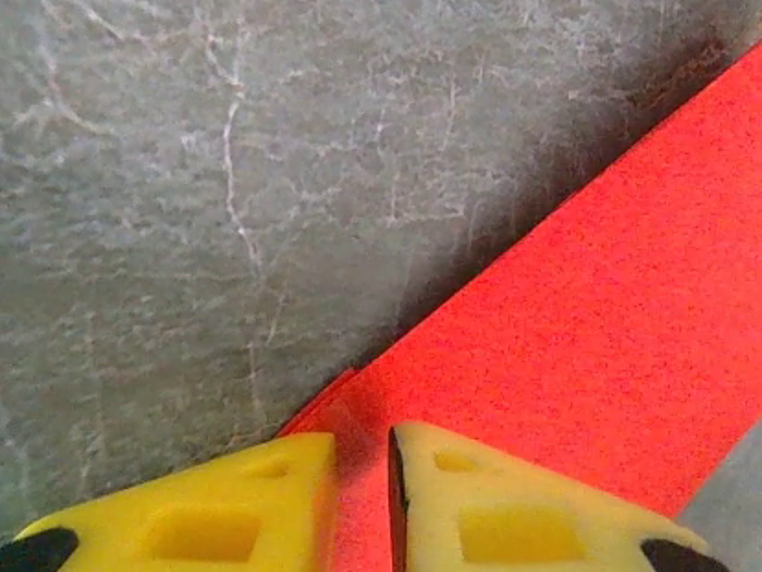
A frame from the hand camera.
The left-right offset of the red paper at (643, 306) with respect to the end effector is 2 in to the right.
